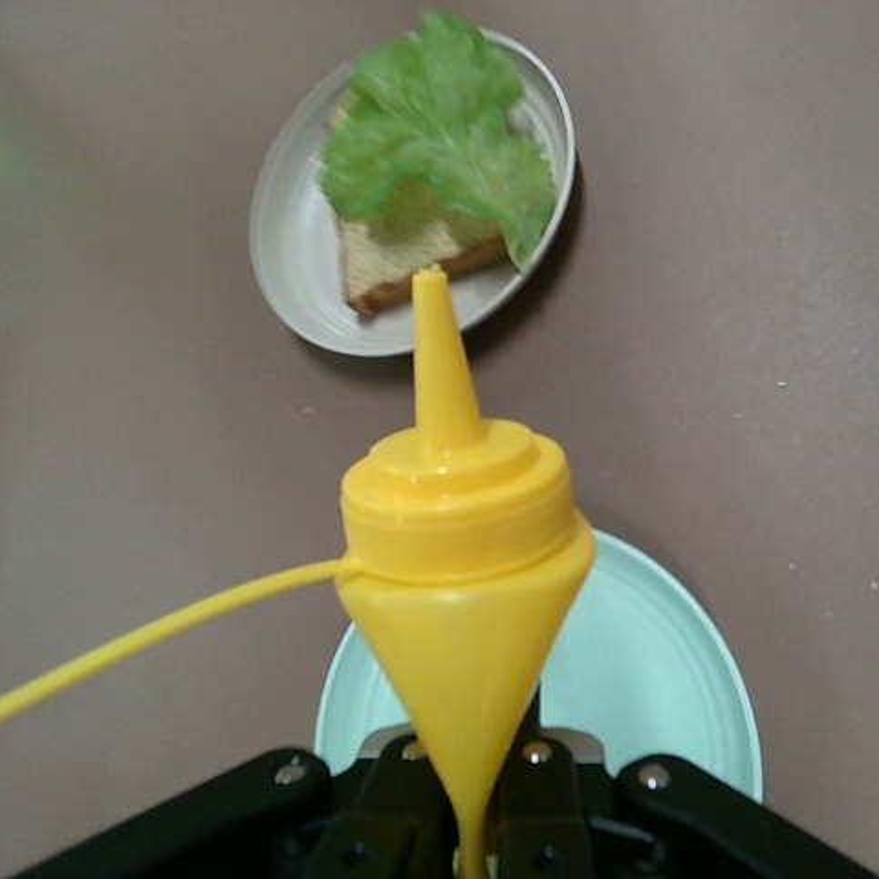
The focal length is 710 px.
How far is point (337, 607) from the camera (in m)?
0.371
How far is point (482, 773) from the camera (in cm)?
10.9
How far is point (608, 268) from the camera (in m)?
0.366
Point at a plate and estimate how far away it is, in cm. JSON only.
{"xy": [293, 233], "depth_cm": 42.8}
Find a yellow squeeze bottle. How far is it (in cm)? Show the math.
Pixel: (469, 541)
Endpoints: (346, 537), (566, 612)
Size in pixels = sqrt((566 - 346)**2 + (612 - 537)**2) = 232 px
True size ~ 3.7 cm
Distance from the camera = focal length * true size / size in pixels = 710 * 3.7 / 232 = 11.3 cm
